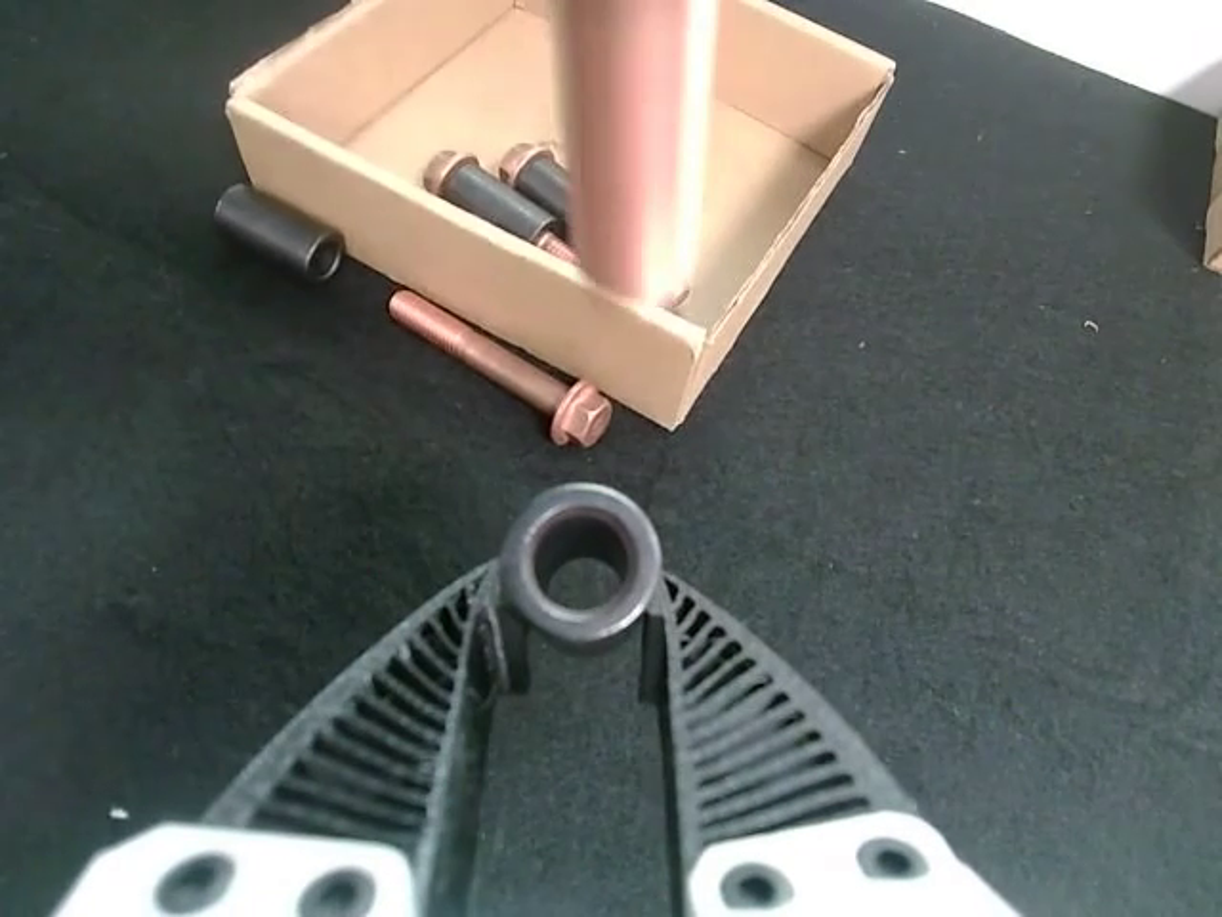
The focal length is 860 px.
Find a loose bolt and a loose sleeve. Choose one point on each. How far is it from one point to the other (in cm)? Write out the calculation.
Loose bolt: at (497, 358), depth ~ 24.9 cm
Loose sleeve: at (277, 230), depth ~ 25.5 cm
Gap in the image plane ~ 7.6 cm
Depth gap = 25.5 - 24.9 = 0.6 cm
Total distance = sqrt(gap in the image plane**2 + depth gap**2) = sqrt(7.6**2 + 0.6**2) = 7.6 cm
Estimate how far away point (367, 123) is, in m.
0.300
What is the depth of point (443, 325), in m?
0.253
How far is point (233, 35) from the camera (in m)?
0.315
